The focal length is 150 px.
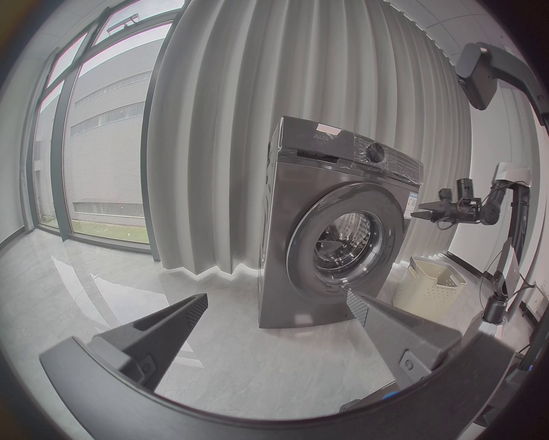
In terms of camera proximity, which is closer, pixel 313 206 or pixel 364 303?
pixel 364 303

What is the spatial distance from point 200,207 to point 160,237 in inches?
12.87

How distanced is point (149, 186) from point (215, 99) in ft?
1.89

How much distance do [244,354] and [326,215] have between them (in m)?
0.64

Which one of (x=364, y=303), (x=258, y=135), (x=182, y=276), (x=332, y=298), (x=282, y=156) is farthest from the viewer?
(x=182, y=276)

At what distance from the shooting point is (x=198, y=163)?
0.68m

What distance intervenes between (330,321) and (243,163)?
0.93 metres

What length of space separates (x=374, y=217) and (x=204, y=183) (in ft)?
2.60

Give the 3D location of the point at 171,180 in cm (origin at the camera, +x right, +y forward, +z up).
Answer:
(-55.3, 69.7, 20.9)

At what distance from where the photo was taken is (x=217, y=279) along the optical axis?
2.883 feet

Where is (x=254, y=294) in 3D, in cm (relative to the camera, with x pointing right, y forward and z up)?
(-11.3, 80.9, -44.3)

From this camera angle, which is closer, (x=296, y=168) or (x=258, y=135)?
(x=296, y=168)

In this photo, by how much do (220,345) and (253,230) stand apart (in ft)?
2.02

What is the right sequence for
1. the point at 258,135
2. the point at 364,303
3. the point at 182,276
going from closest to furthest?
the point at 364,303 < the point at 258,135 < the point at 182,276

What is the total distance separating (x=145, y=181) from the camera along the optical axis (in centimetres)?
69.3

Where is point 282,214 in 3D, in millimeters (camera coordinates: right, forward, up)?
(25, 415, 15)

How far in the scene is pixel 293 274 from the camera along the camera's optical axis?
1.473 feet

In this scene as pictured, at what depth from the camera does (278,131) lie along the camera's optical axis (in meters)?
0.35

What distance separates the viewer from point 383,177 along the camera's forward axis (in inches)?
15.79

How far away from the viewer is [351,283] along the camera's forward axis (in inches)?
21.47

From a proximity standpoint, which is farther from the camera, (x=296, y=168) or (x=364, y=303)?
(x=296, y=168)

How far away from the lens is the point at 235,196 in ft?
2.54

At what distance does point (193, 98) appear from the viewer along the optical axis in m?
0.54
